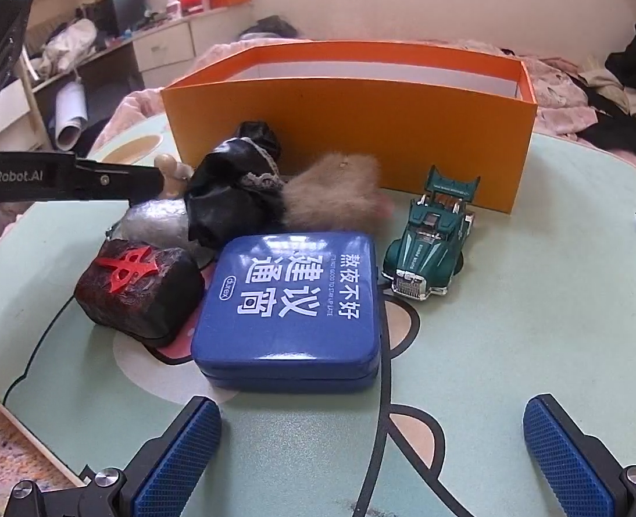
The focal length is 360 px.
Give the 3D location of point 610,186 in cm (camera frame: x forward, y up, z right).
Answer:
(21.6, 6.6, 23.4)

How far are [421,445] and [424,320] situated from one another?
6.0 centimetres

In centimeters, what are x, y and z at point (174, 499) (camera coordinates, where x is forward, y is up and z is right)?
(7.8, -6.5, -4.3)

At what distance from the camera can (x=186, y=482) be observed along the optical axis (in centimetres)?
8.9

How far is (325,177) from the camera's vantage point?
19.3 centimetres

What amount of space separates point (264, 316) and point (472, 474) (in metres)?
0.098

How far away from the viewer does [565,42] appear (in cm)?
87.0

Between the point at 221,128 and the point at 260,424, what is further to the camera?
the point at 221,128

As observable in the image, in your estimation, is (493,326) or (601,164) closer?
(493,326)

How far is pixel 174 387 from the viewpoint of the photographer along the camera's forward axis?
0.151m

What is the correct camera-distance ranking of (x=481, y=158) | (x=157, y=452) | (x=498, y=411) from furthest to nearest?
(x=481, y=158)
(x=498, y=411)
(x=157, y=452)

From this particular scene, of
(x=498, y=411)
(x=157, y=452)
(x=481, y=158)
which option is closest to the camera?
(x=157, y=452)

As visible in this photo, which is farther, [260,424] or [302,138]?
[302,138]

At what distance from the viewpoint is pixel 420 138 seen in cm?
19.2

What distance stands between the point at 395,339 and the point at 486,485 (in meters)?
0.075

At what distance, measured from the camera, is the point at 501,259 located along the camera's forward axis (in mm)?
178

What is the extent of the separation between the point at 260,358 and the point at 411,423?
62mm

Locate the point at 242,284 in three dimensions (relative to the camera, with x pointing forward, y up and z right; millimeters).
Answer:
(146, -10, -32)

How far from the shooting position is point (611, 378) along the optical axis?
113 mm

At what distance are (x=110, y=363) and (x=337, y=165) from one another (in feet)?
0.553

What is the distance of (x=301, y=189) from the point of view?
18.7 cm

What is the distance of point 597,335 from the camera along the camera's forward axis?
131mm

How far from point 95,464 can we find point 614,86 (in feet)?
4.326
